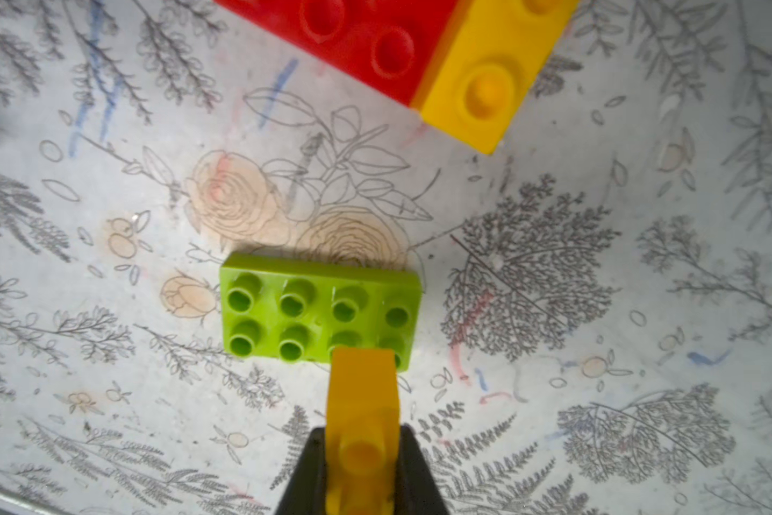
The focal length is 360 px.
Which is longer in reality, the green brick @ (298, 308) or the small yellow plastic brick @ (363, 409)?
green brick
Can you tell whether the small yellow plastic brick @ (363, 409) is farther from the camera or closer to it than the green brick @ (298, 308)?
closer
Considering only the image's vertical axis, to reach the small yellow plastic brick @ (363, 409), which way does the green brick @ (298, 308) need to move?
down
